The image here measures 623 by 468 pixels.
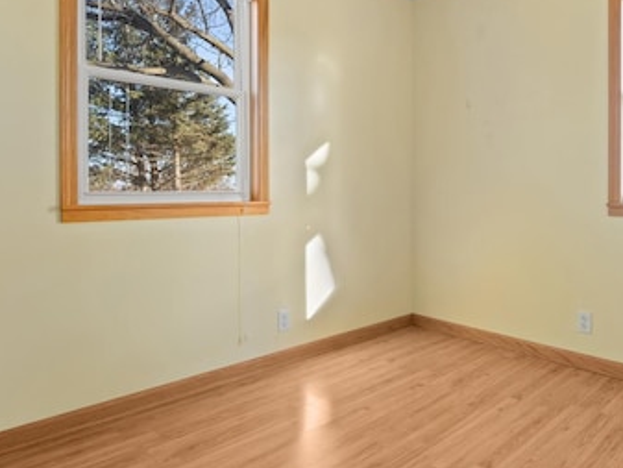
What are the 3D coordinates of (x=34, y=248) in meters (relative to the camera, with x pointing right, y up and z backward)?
(-1.16, -0.05, -2.39)

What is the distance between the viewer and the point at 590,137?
101 inches

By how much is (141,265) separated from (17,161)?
27.5 inches

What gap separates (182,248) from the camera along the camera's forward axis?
2.78m

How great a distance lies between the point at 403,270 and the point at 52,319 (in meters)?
2.32

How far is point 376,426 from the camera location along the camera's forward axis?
2277mm

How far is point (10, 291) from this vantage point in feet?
7.73

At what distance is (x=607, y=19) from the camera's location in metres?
2.44

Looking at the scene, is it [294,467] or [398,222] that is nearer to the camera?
[294,467]

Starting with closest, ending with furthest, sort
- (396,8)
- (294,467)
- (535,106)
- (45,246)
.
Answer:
(294,467) < (45,246) < (535,106) < (396,8)

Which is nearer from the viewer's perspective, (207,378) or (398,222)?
(207,378)

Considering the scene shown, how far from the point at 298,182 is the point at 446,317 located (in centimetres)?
154

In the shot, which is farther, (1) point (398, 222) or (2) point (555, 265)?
(1) point (398, 222)

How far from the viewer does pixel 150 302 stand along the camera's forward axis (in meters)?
2.70

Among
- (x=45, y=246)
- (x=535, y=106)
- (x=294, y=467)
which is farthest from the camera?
(x=535, y=106)

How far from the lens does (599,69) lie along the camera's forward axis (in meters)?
2.50

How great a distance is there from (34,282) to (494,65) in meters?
2.89

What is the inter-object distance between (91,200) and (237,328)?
1.03m

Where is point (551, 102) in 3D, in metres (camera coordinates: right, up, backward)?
(1.53, 0.84, -2.76)

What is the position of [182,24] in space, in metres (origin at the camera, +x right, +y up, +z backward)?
(-0.68, 1.16, -2.77)

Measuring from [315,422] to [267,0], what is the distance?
7.84 feet

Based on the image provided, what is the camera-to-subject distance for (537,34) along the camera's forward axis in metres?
2.81

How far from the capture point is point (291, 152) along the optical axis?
123 inches
